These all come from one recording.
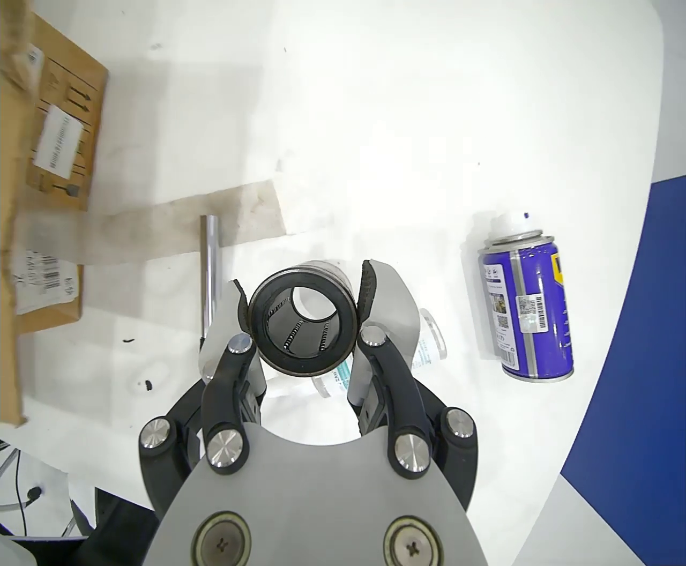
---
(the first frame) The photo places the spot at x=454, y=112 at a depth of 19 cm.
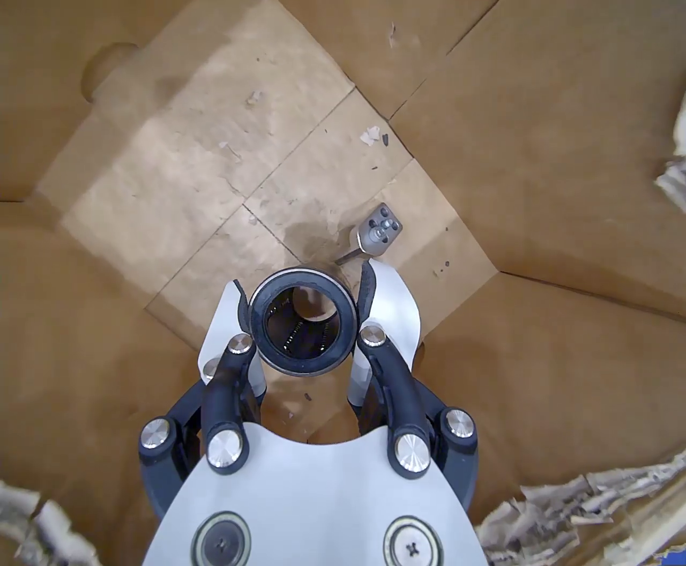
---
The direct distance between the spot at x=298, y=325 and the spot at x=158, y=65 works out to 19 cm.
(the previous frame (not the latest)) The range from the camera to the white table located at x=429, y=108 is 20 cm.
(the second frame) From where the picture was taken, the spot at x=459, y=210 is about 19 cm away.
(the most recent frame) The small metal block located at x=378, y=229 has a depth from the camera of 17 cm.
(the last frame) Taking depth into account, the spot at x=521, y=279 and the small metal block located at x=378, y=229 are 12 cm apart.
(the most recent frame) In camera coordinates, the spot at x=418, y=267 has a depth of 21 cm.
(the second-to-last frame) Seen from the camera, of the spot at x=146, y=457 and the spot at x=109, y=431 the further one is the spot at x=109, y=431.
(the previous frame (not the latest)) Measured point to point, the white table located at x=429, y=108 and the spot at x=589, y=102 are 14 cm apart.
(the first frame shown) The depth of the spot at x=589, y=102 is 19 cm.
